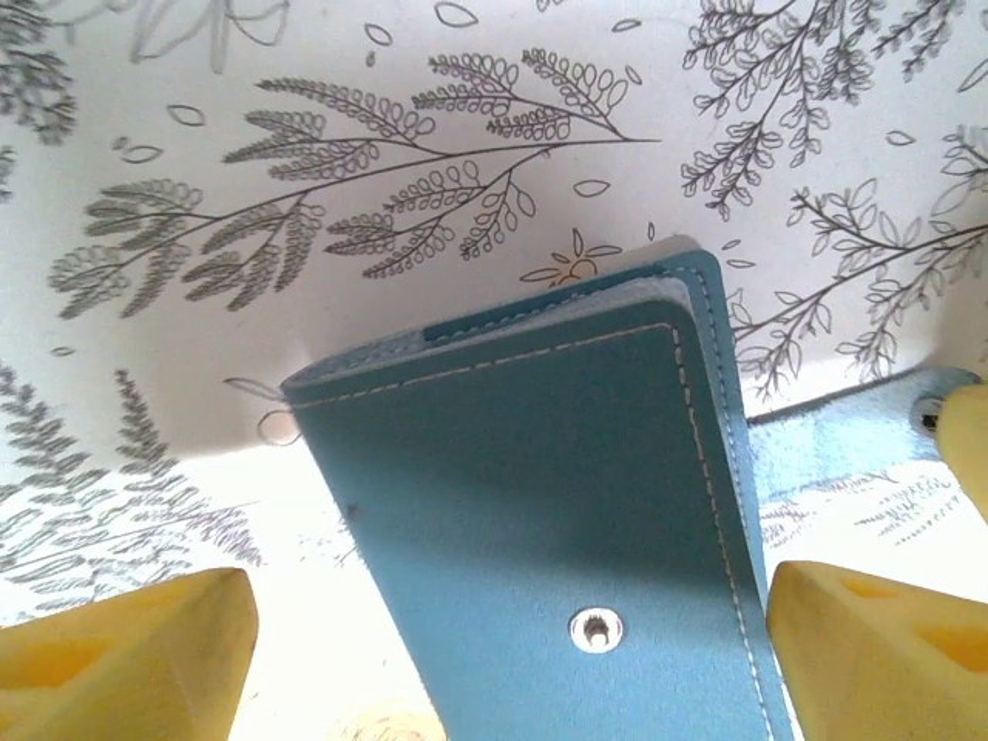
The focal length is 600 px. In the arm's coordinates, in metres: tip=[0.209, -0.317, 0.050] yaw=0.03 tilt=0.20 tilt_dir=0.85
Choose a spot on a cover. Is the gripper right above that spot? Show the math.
Cover: pixel (525, 463)
Going straight down, the gripper lands at: (507, 577)
Offset right in the image ≈ 0.003 m
Offset up in the image ≈ 0.021 m
Image right, in the arm's axes = (cos(yaw), sin(yaw)) = (cos(0.03), sin(0.03)) = (1.000, 0.030)
Image up, in the arm's axes = (-sin(yaw), cos(yaw)) = (-0.030, 1.000)
Move = offset right * image right + offset up * image up = 0.003 * (1.000, 0.030) + 0.021 * (-0.030, 1.000) = (0.002, 0.021) m
Goal = tip + move = (0.209, -0.317) + (0.002, 0.021) = (0.211, -0.296) m
Distance to move = sqrt(0.002^2 + 0.021^2) = 0.021 m
Lined up (within 0.02 m)? 0.021 >= 0.02, so no
